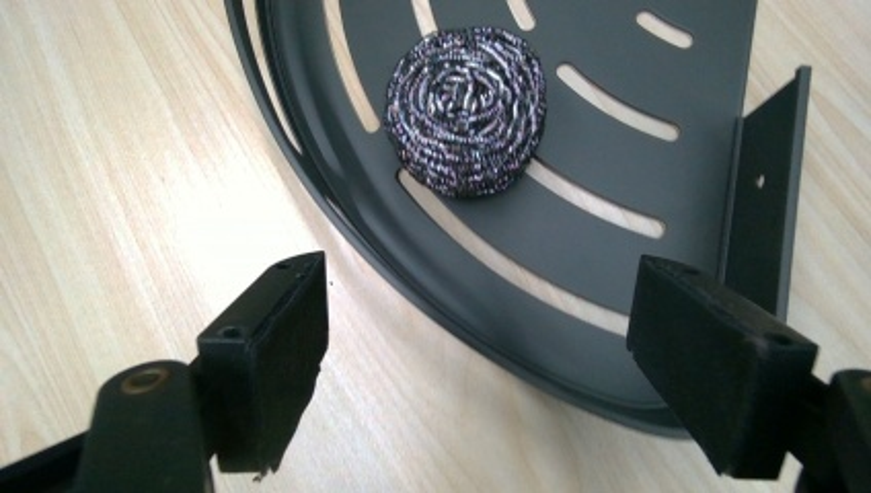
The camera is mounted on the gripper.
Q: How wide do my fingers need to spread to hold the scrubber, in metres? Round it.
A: 0.05 m wide.
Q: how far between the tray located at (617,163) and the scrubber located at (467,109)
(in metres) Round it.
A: It comes to 0.07 m.
